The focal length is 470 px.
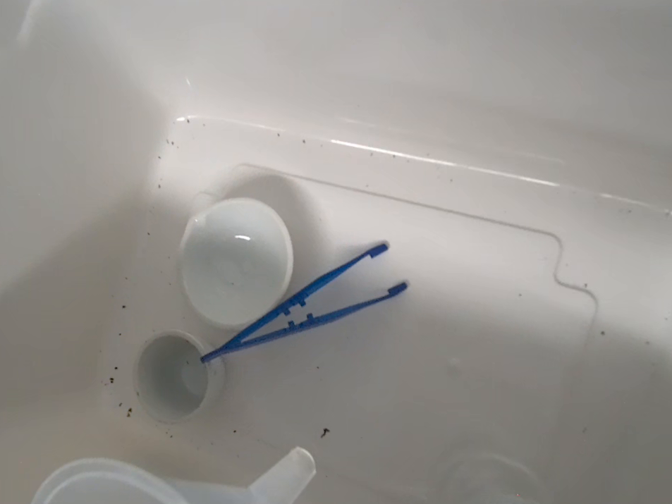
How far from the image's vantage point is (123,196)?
264 millimetres

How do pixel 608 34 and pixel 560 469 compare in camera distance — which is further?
pixel 560 469

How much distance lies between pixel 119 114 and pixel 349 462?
210 millimetres

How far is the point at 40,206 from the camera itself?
8.26 inches

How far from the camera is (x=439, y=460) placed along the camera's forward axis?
0.234 metres

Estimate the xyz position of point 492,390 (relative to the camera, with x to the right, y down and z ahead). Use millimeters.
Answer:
(72, 62, 234)

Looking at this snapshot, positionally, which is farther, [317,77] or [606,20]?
[317,77]

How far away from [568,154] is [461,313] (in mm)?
77

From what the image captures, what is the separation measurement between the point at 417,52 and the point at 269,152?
113 millimetres

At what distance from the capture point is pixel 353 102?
23.1cm

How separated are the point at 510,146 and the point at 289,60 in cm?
10.4

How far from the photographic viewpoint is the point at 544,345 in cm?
23.3

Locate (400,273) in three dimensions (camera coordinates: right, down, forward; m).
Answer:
(0.031, 0.011, 0.248)

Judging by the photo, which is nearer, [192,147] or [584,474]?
[584,474]

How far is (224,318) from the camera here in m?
0.240

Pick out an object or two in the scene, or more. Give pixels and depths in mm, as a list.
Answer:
- smaller white dish (177,375): 230 mm
- white ceramic dish (237,259): 246 mm

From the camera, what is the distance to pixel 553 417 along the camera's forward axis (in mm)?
228

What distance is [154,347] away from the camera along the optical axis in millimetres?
229
